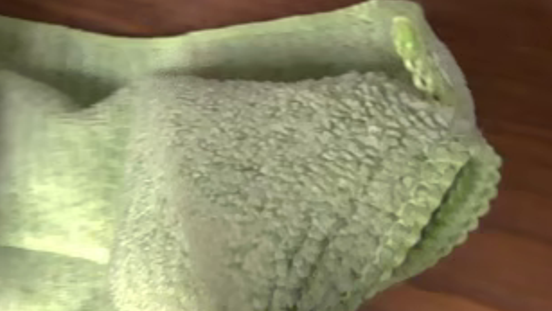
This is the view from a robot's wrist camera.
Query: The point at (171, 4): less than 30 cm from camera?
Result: Yep.
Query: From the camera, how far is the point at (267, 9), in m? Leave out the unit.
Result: 0.225
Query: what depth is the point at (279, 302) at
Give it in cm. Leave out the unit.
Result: 8.1
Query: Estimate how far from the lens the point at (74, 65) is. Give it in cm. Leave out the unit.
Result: 22.2
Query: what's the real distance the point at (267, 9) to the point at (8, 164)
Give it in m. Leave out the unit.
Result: 0.110
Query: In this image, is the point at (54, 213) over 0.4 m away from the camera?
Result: Nope.
